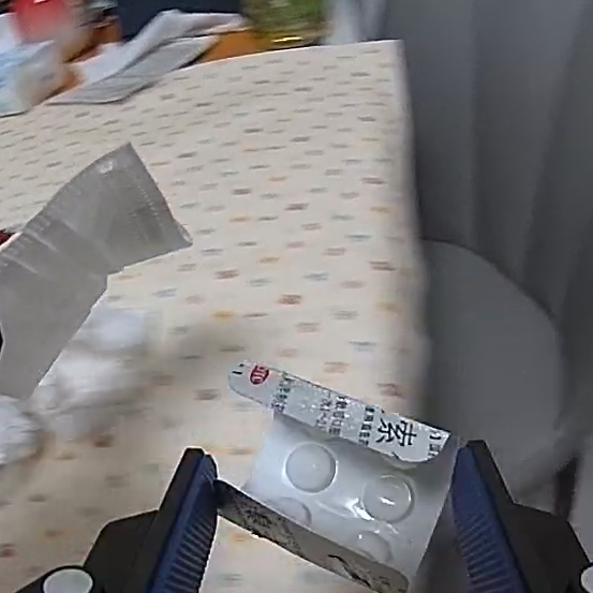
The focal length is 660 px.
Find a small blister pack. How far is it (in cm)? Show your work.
Location: (344, 486)
Opposite edges: (294, 553), (352, 398)
Size in pixels = √((352 - 294)² + (553 - 398)²) = 165 px
Actual size ≈ 3.5 cm
Depth = focal length · actual size / size in pixels = 660 · 3.5 / 165 = 14.0 cm
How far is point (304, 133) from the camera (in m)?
0.496
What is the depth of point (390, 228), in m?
0.406
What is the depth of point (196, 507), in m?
0.103
